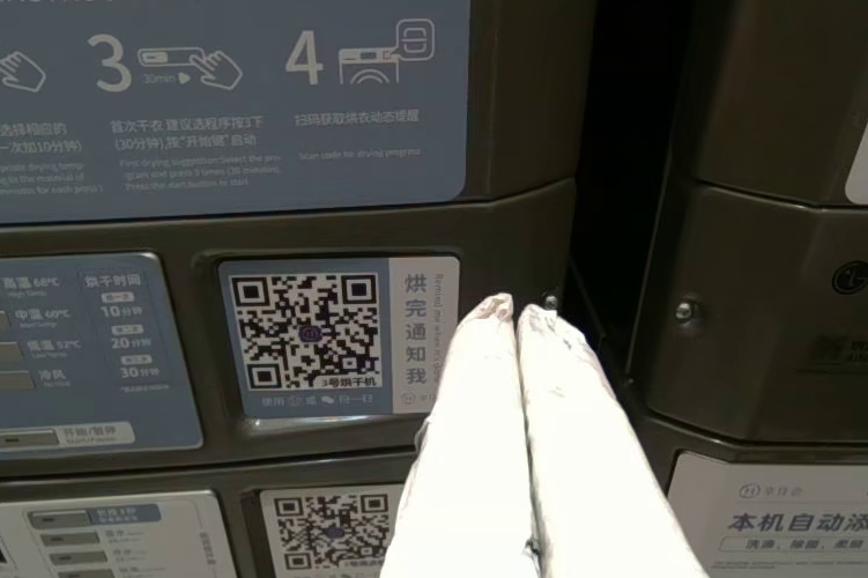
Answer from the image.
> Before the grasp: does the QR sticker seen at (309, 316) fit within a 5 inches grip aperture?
Yes
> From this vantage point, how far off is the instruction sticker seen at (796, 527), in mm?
Approximately 430 millimetres
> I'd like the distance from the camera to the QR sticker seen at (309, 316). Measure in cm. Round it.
Approximately 33 centimetres
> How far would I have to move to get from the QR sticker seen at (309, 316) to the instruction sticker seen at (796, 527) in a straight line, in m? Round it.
Approximately 0.30 metres
